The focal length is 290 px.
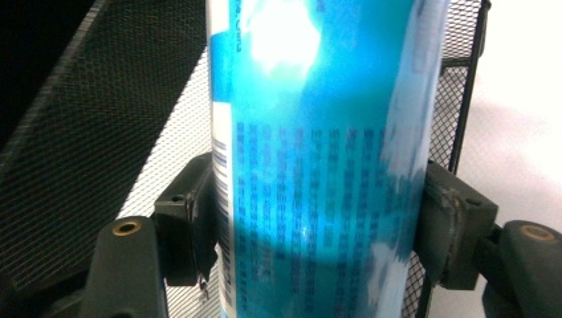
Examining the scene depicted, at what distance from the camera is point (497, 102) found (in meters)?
0.179

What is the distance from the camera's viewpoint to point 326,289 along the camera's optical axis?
2.63 inches

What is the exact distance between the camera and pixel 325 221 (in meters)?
0.063

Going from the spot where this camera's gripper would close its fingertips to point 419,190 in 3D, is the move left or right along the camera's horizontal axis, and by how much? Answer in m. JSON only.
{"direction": "right", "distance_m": 0.028}

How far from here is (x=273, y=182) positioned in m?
0.063

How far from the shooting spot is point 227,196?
71 mm

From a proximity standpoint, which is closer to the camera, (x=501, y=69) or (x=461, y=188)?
(x=461, y=188)

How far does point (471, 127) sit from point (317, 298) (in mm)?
167

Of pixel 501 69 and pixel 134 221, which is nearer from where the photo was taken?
pixel 134 221

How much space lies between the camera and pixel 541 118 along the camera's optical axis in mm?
165

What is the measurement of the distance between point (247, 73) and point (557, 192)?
0.592 ft

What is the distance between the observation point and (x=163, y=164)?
1.074 ft

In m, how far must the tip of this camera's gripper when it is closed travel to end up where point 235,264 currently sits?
0.048

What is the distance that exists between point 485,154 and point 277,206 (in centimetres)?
16.4

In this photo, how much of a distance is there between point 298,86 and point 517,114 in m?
0.179

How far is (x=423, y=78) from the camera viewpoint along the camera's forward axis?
6.2 centimetres

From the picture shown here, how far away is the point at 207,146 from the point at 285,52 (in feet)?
0.888

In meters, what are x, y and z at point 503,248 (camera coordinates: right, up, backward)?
(0.048, -0.019, -0.061)

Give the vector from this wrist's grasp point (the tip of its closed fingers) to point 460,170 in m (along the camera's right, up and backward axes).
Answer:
(0.101, -0.001, -0.063)

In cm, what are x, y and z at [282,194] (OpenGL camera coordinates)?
(0.1, -0.8, -6.3)

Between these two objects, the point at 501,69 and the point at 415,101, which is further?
the point at 501,69

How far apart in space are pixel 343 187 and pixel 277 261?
0.077 ft

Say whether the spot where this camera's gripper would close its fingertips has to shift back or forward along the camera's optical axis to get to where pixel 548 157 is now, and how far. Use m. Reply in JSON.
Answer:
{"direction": "forward", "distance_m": 0.044}

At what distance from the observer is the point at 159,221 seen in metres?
0.070

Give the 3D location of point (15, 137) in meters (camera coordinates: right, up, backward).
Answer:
(-0.131, 0.011, -0.141)
